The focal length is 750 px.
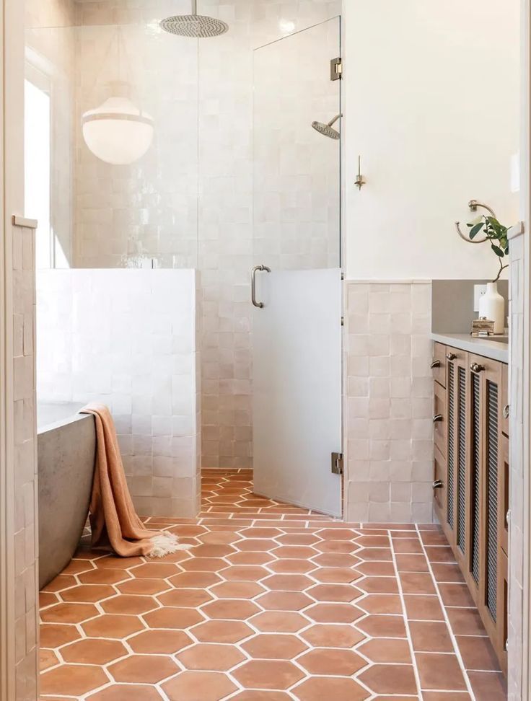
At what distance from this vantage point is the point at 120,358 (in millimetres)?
3693

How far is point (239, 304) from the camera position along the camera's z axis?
16.0 ft

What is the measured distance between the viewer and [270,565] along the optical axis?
297 centimetres

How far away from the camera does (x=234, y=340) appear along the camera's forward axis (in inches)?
193

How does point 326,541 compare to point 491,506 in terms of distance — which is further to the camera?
point 326,541

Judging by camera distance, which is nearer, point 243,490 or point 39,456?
point 39,456

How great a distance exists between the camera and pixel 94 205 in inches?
148

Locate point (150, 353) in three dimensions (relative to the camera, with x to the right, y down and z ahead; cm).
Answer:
(-57, 2, 368)

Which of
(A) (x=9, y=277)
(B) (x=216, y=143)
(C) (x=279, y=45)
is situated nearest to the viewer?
(A) (x=9, y=277)

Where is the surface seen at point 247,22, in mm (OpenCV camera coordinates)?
(-118, -2111, 4801)

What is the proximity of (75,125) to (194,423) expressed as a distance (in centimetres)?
162

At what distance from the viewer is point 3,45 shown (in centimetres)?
151

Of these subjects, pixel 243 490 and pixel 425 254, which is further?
pixel 243 490

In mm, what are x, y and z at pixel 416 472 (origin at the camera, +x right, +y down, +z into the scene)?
(720, 583, 3555)

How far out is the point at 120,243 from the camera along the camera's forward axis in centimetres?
376

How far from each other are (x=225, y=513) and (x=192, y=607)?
1.23 meters

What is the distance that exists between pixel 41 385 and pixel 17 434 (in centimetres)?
224

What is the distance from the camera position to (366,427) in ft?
11.7

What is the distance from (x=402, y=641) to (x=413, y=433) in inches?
55.4

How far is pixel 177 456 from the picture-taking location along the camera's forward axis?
12.1ft

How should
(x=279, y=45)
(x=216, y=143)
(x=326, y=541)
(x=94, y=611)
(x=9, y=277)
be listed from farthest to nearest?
(x=216, y=143) → (x=279, y=45) → (x=326, y=541) → (x=94, y=611) → (x=9, y=277)

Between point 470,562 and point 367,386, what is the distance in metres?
1.30

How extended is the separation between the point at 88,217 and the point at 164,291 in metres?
0.56
